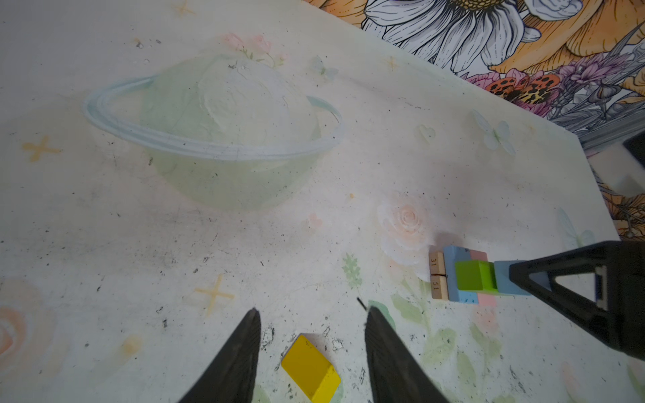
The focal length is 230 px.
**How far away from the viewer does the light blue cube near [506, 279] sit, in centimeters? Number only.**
22.5

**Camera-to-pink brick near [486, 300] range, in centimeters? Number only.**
26.8

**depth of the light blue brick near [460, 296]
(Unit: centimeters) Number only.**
25.5

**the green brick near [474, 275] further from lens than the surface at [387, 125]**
Nope

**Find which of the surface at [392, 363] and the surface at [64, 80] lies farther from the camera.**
surface at [64, 80]

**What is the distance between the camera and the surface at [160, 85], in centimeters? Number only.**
24.6

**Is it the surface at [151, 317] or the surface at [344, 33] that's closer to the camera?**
surface at [151, 317]

